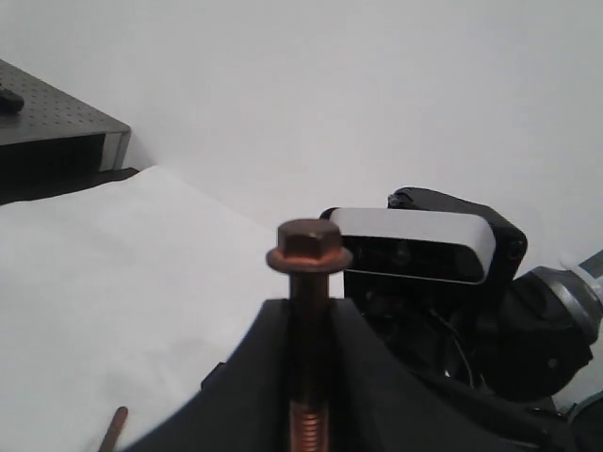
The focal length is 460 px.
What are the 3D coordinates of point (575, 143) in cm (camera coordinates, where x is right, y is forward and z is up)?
(37.1, 64.0, 8.5)

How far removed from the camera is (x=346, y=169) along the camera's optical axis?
745 mm

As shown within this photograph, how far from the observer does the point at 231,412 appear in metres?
0.069

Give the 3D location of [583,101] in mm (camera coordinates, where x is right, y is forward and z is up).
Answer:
(374, 625, 140)

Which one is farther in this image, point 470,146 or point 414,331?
point 470,146

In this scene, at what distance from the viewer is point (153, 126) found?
836 millimetres

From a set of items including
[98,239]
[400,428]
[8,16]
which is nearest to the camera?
[400,428]

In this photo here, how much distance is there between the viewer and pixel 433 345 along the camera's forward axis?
0.233 metres

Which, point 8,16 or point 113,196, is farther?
point 8,16

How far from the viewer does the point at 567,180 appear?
0.653 m

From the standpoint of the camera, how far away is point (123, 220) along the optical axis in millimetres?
655

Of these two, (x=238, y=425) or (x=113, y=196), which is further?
(x=113, y=196)

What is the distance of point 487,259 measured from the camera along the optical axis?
196mm

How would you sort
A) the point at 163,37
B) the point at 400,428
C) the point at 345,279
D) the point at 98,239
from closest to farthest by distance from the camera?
the point at 400,428
the point at 345,279
the point at 98,239
the point at 163,37

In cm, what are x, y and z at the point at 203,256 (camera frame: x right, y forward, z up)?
(-13.9, 65.3, -7.1)

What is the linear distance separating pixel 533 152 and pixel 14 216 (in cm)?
68.2

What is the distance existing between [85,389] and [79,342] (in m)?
0.056

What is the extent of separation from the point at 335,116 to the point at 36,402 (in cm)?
53.5

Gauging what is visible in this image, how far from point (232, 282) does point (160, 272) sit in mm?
95

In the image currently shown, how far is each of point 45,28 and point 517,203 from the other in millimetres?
856

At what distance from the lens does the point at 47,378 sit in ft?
1.271

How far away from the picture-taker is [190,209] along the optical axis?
2.522ft
